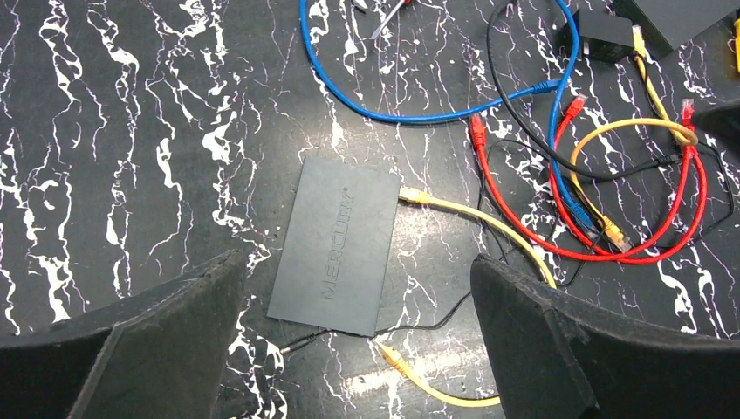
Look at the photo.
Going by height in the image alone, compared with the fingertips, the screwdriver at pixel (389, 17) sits higher.
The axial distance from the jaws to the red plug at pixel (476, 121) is 27.0 cm.
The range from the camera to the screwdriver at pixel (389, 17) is 43.8 cm.
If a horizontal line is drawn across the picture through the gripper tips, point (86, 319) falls below it.
